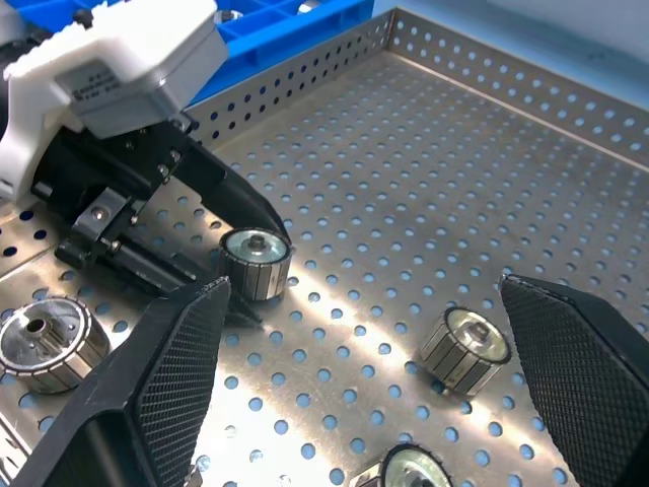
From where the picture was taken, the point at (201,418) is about 0.08 m away.
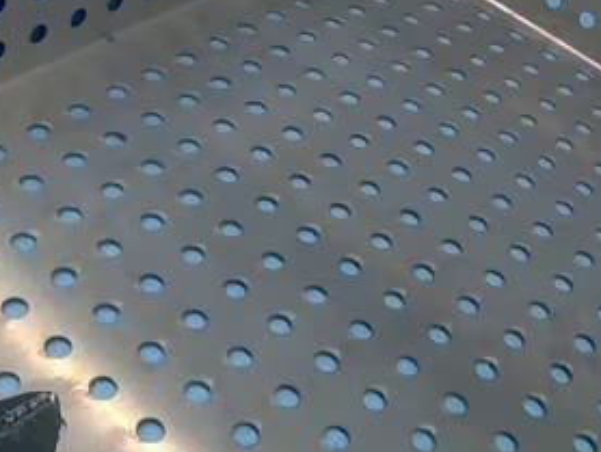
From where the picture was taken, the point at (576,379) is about 0.24 m away.
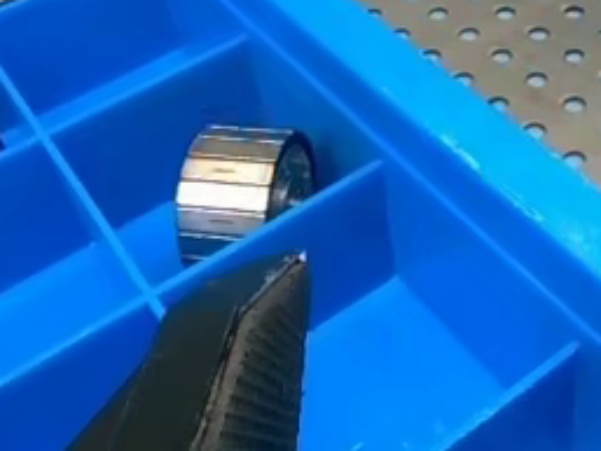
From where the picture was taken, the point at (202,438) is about 0.07 m away.
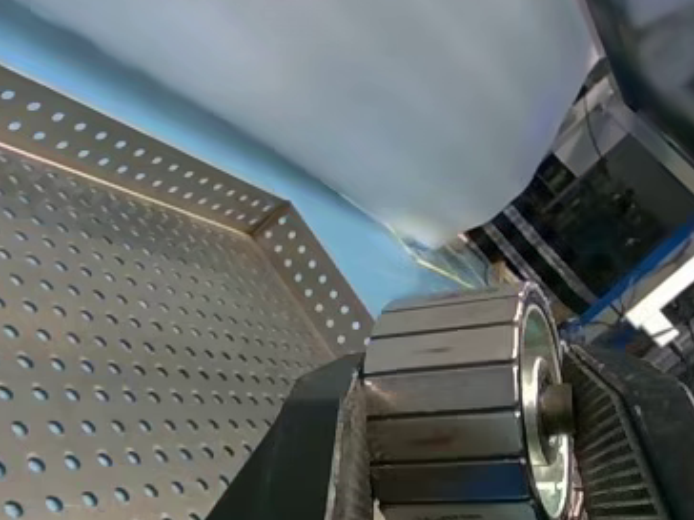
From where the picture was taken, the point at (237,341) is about 0.45 m away.
